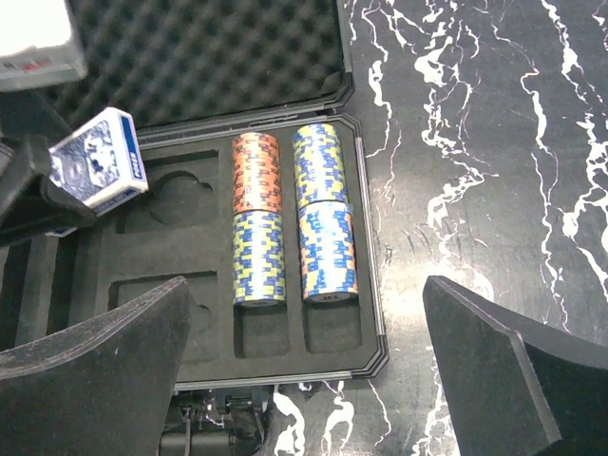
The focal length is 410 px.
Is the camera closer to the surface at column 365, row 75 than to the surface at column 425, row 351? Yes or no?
No.
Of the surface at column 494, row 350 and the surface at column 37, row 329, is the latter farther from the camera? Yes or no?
Yes.
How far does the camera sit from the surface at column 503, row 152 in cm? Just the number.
36.0
